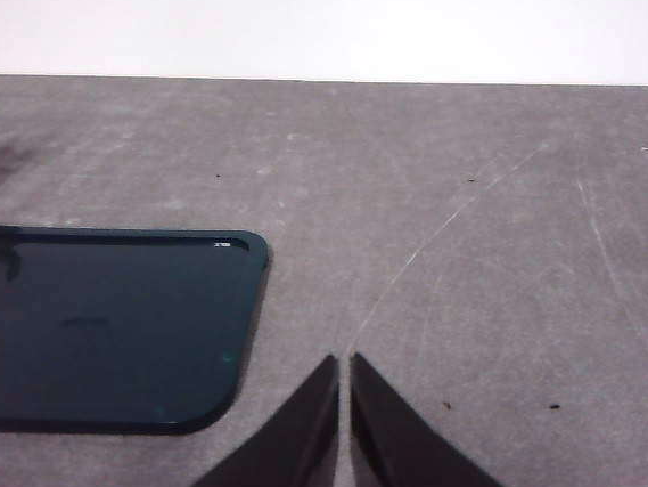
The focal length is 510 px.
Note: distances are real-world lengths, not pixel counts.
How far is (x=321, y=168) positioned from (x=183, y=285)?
0.194 meters

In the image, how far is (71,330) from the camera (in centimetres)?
29.6

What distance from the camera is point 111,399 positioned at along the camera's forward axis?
25.4cm

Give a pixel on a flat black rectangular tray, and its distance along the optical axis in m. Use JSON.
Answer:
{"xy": [106, 329], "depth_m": 0.297}

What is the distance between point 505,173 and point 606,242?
12.0 centimetres

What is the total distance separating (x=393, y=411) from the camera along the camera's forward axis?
0.295 feet

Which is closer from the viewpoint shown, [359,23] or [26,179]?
[26,179]

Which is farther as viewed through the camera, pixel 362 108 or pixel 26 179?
pixel 362 108

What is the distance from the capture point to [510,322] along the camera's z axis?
0.301 metres

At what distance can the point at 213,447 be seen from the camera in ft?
0.771

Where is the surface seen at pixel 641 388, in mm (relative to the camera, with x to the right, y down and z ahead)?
(163, 74, 259)

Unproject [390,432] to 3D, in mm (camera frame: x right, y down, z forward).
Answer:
(11, 31, 83)

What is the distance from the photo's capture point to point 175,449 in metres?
0.235

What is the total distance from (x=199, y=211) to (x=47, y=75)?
45.2cm

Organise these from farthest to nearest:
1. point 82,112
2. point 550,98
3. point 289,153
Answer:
point 550,98 → point 82,112 → point 289,153

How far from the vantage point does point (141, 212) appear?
1.331 ft

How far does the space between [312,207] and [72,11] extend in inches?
18.48

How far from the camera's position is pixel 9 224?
1.290 ft
